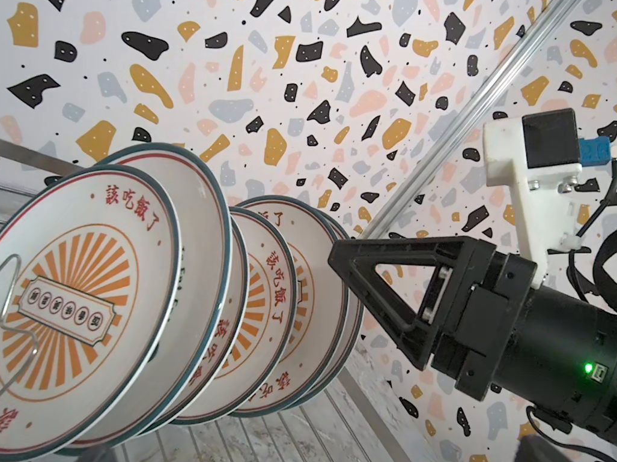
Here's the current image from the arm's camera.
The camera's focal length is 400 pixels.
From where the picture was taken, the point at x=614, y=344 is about 184 millimetres away.
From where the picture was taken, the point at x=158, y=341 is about 237 millimetres away.
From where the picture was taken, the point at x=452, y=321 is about 195 millimetres away.
